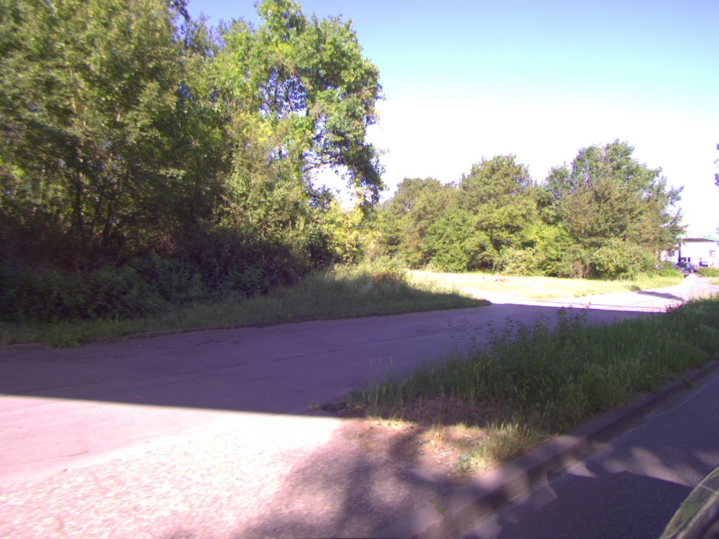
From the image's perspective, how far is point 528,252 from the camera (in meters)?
37.6

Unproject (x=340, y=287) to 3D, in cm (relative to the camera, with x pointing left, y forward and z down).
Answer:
(50, 1185, 45)

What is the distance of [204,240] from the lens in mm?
11289

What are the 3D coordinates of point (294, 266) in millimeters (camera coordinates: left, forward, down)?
(1934, 13243, -92)

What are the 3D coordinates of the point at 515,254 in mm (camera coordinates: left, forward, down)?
(-13244, 38031, -1252)

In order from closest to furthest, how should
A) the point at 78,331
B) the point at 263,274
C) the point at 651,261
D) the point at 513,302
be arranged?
the point at 78,331
the point at 263,274
the point at 513,302
the point at 651,261

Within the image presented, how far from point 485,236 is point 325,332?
33.3 metres

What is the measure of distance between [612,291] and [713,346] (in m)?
14.2

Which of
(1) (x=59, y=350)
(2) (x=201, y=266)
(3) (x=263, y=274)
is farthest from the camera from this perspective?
(3) (x=263, y=274)

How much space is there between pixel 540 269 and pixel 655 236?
27.6 ft

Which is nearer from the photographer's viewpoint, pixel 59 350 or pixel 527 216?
pixel 59 350

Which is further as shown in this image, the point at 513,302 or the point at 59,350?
the point at 513,302

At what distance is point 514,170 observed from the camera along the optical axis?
150ft

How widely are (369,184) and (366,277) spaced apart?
5973 millimetres

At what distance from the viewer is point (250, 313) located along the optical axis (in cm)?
889

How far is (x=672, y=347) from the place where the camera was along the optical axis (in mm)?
6419

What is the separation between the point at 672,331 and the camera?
23.8 feet

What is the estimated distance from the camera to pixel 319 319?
30.4 feet

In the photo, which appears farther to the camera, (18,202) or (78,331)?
(18,202)

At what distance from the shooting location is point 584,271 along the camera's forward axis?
33.4m

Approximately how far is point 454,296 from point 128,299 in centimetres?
879

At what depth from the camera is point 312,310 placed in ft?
31.3

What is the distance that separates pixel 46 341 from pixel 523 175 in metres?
46.9
